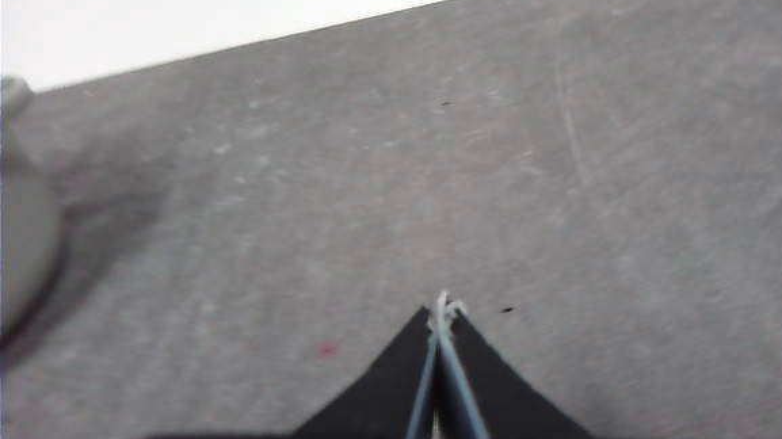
Gripper needs to go left or right to reach the pot at pixel (25,235)? -> Left
What's the depth to the pot at pixel (25,235)? -> 34.1 cm
